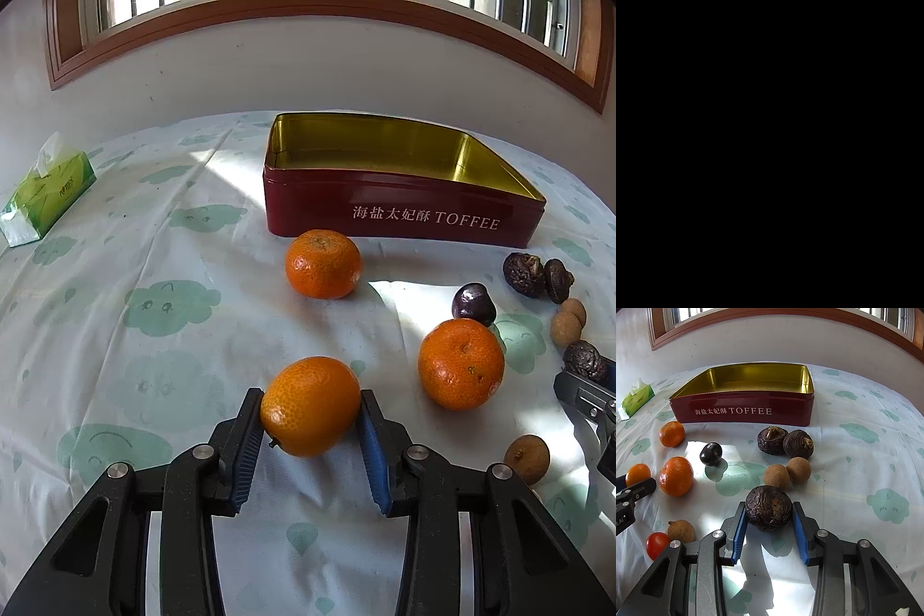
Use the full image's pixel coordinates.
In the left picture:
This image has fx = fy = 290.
Width-wise, the small orange located at column 309, row 406 comes in at 3.8 cm.
The range from the camera to the small orange located at column 309, row 406 is 9.5 cm.
